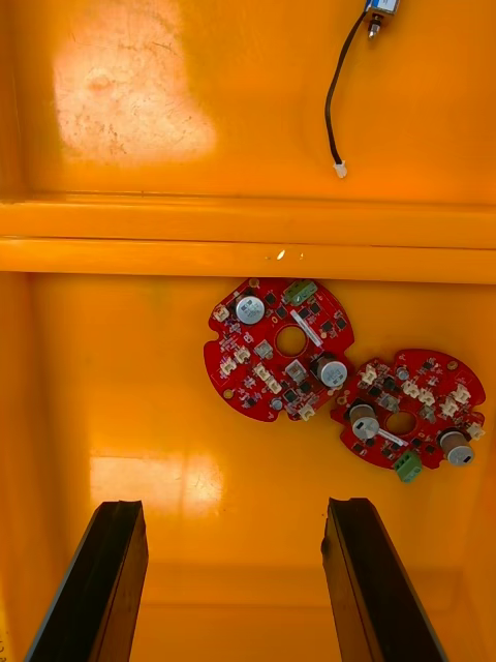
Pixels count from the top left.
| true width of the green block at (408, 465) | 1.7 cm |
